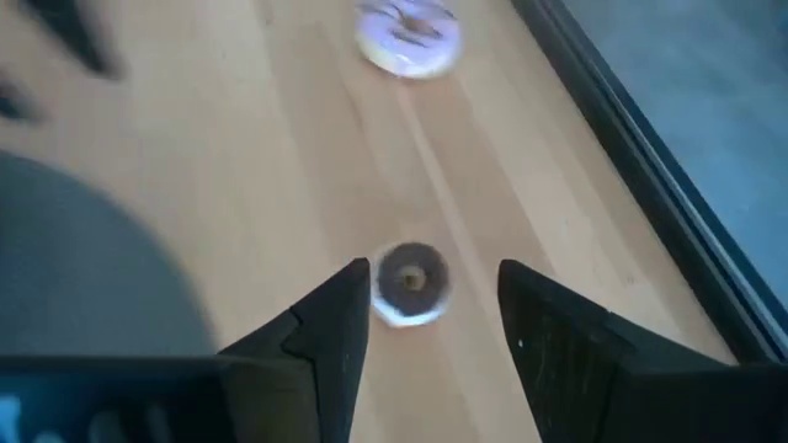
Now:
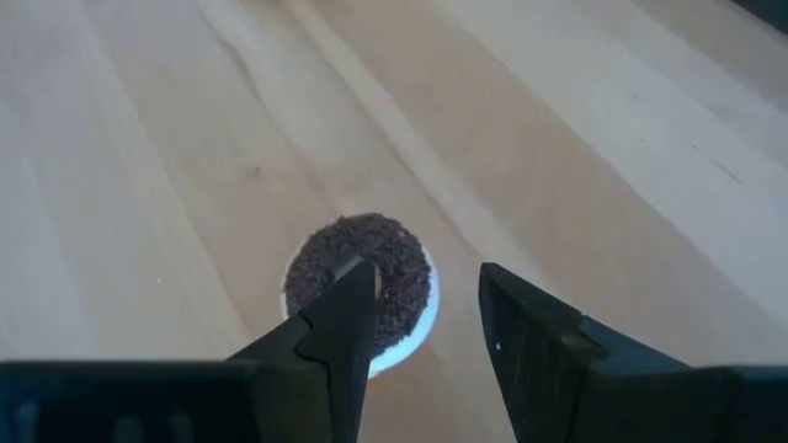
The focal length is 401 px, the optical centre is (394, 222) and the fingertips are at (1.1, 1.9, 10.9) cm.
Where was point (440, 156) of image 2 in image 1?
[460, 213]
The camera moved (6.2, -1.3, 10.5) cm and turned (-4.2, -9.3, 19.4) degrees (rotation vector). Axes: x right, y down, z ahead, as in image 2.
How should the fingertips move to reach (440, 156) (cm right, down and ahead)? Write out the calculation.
Same point in image 1: (460, 213)
Lens distortion: small
Corrected for the turn = (460, 213) rotated by (4.2, 9.3, -19.4) degrees = (516, 149)
Shift in x = 516 - 440 = 76 px
Pixels from centre = 516 - 394 = 122 px
Depth = (focal length * move right - pixels from centre * move ahead) / shift = (401 * 6.2 - 122 * 10.5) / 76 = (2486.2 - 1281) / 76 = 1205.2 / 76 = 15.9 cm
Right of the camera = (x - centre x) * depth / focal length = (440 - 394) * 15.9 / 401 = 1.8 cm
Down from the camera = (y - centre y) * depth / focal length = (156 - 222) * 15.9 / 401 = -2.6 cm
From the fingertips = (right, down, depth) - fingertips = (1.8, -2.6, 15.9) - (1.1, 1.9, 10.9) = (0.7, -4.5, 5.0) cm
If I closed now, would that point be between the fingertips? no
